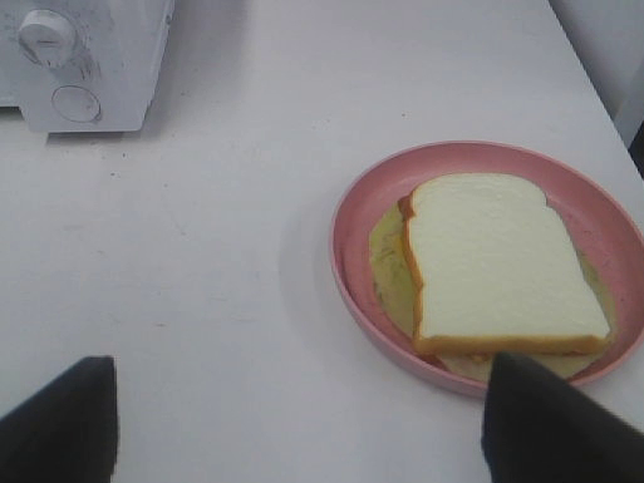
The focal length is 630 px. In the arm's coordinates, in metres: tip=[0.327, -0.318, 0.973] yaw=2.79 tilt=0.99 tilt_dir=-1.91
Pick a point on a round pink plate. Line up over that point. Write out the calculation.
Round pink plate: pixel (622, 223)
Going straight down, the gripper lands: below the picture
Error right in the picture ≈ 0.225 m
Error up in the picture ≈ 0.215 m
Picture right, in the arm's axes = (cos(yaw), sin(yaw)) = (cos(2.79), sin(2.79)) = (-0.939, 0.344)
Picture up, in the arm's axes = (-sin(yaw), cos(yaw)) = (-0.344, -0.939)
Move = error right × picture right + error up × picture up = 0.225 × (-0.939, 0.344) + 0.215 × (-0.344, -0.939) = (-0.285, -0.124) m
Goal = tip + move = (0.327, -0.318) + (-0.285, -0.124) = (0.042, -0.442) m
Distance to move = √((-0.285)² + (-0.124)²) = 0.311 m
Lined up to begin with (within 0.02 m)? 0.311 ≥ 0.02, so no
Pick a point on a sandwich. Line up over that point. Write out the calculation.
Sandwich: pixel (502, 261)
Going straight down, the gripper lands: below the picture
Error right in the picture ≈ 0.127 m
Error up in the picture ≈ 0.168 m
Picture right, in the arm's axes = (cos(yaw), sin(yaw)) = (cos(2.79), sin(2.79)) = (-0.939, 0.344)
Picture up, in the arm's axes = (-sin(yaw), cos(yaw)) = (-0.344, -0.939)
Move = error right × picture right + error up × picture up = 0.127 × (-0.939, 0.344) + 0.168 × (-0.344, -0.939) = (-0.177, -0.114) m
Goal = tip + move = (0.327, -0.318) + (-0.177, -0.114) = (0.150, -0.432) m
Distance to move = √((-0.177)² + (-0.114)²) = 0.211 m
Lined up to begin with (within 0.02 m)? 0.211 ≥ 0.02, so no
